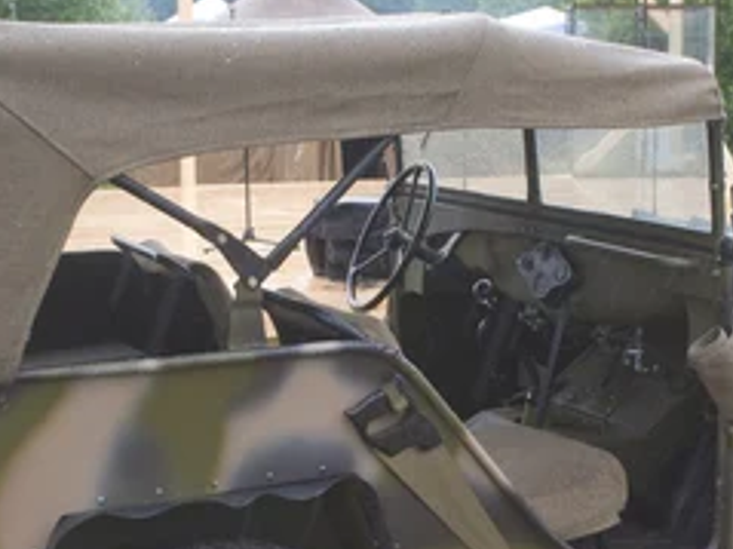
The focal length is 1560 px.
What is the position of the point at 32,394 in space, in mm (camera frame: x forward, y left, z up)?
(2535, 546, -196)

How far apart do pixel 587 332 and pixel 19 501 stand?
69.0 inches

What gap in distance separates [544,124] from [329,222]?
1.42 m

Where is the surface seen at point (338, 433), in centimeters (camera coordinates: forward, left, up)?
(278, 5, -29)

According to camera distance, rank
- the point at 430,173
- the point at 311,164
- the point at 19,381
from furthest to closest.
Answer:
the point at 311,164 > the point at 430,173 > the point at 19,381

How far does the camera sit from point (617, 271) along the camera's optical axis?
3631mm

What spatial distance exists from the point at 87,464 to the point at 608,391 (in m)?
1.60

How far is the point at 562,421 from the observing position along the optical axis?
12.5ft

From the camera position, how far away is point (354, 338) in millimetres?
3009

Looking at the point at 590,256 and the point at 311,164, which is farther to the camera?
the point at 311,164

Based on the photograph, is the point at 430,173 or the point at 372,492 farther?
the point at 430,173

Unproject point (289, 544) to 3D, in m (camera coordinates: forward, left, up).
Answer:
(2.97, 0.15, -0.52)

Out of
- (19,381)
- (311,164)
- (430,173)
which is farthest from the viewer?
(311,164)

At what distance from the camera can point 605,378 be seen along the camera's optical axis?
3.82 meters

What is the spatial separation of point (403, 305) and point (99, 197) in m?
8.37

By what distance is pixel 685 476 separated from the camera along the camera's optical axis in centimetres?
354

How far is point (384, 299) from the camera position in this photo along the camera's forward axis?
411 cm

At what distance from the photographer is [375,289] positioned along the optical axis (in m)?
4.18

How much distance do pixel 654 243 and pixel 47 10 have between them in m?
26.7

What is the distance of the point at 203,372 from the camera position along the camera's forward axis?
2651 millimetres

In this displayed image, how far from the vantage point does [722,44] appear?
64.5ft

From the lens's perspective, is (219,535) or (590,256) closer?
(219,535)

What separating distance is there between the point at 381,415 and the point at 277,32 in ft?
2.29
